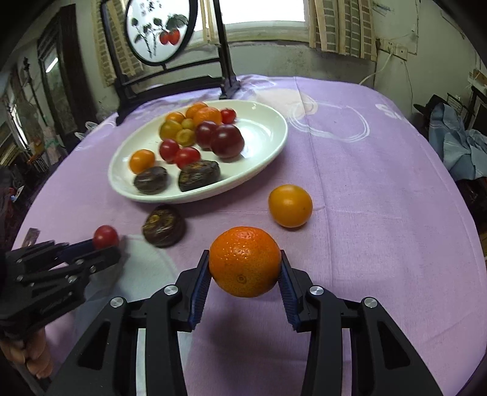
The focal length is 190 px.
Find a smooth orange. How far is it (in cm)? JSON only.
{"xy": [244, 255], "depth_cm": 9.5}
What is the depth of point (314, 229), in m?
0.160
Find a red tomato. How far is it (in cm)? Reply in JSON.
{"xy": [105, 237], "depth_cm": 14.0}
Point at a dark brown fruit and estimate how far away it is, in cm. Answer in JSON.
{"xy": [200, 174], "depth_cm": 16.8}
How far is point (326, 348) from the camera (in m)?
0.044
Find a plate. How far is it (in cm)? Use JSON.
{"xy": [262, 127], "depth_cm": 26.2}
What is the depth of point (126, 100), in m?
0.435
